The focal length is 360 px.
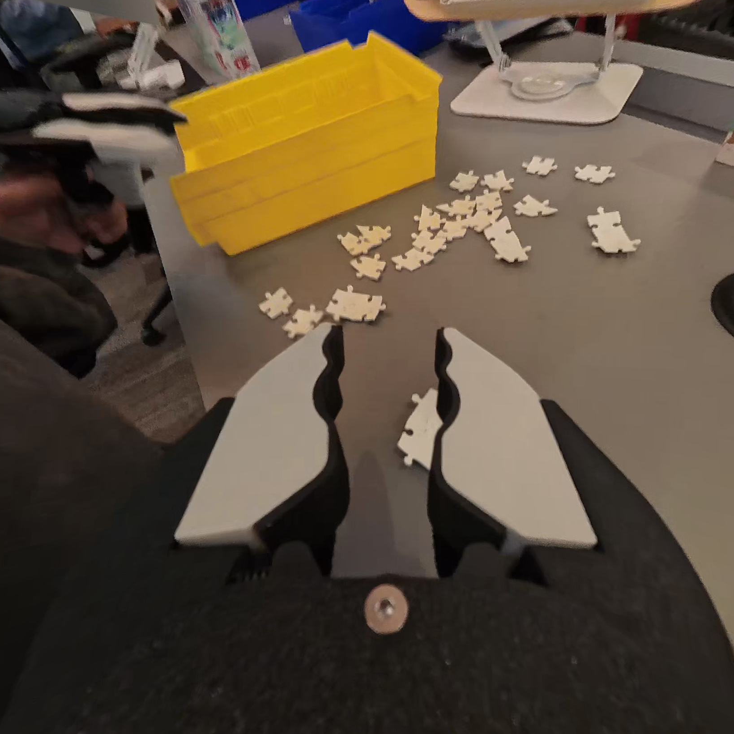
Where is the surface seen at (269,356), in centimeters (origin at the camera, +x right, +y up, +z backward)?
(-8.7, 0.9, -33.1)

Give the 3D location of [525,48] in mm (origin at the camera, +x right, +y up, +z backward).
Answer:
(271, 541, -585)

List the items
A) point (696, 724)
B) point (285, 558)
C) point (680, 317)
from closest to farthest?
point (696, 724) < point (285, 558) < point (680, 317)

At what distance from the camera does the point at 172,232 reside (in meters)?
0.49

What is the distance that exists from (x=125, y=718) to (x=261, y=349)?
0.31 meters

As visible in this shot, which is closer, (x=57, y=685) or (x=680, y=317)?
(x=57, y=685)

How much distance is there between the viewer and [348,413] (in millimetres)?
281

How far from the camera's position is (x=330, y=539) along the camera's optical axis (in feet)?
0.75

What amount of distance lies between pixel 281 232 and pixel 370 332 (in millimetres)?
191

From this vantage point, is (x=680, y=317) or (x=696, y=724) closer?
(x=696, y=724)

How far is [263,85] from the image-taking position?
47.1 centimetres

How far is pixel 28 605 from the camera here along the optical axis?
0.17 metres

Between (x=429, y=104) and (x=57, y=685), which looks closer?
(x=57, y=685)

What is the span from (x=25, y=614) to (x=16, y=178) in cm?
30.7

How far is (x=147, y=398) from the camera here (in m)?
1.27

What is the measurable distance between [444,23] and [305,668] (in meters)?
0.96

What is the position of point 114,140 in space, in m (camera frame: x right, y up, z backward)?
(-0.189, 0.171, -0.282)

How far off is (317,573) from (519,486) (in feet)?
0.13

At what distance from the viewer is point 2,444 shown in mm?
194

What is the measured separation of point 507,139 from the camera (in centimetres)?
44.5

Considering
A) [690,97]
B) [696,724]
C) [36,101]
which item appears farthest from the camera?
[690,97]

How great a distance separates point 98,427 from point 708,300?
45.7 cm

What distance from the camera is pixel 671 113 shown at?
15.71 inches
